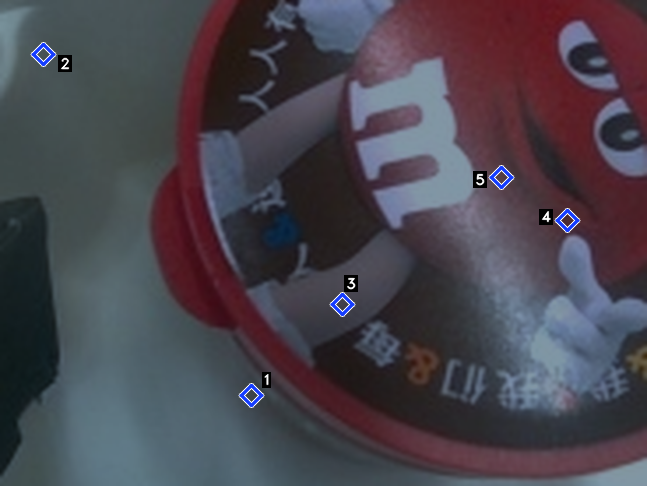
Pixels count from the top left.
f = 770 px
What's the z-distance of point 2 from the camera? Roughly 99 millimeters
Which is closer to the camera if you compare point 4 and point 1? Point 4
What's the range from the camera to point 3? Roughly 69 millimeters
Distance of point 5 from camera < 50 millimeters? No
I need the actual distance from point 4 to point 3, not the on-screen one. Roughly 22 millimeters
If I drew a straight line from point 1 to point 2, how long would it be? Roughly 69 millimeters
